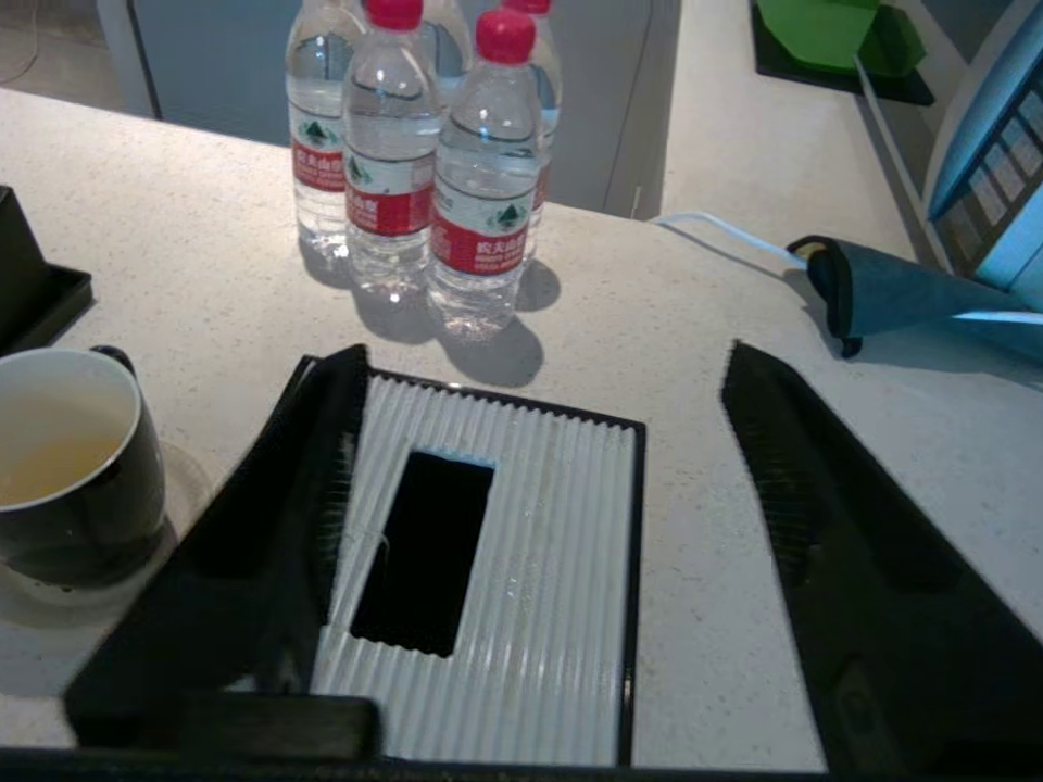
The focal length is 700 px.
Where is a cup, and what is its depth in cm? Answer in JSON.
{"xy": [32, 449], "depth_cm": 34.0}
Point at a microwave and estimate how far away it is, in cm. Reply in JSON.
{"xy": [1041, 155], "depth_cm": 46.5}
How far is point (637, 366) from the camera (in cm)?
49.3
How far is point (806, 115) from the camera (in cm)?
77.7
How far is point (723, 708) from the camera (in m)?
0.34
